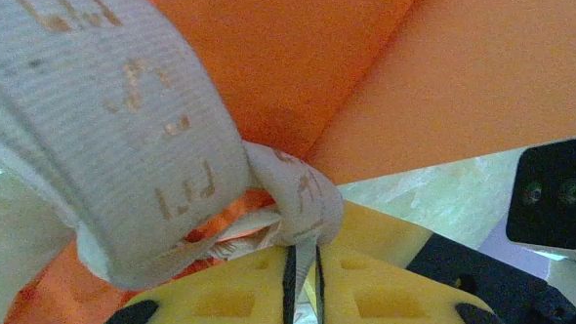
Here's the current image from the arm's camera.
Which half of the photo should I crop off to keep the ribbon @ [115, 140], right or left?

right

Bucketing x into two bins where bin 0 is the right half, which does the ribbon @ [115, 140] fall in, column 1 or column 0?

column 1

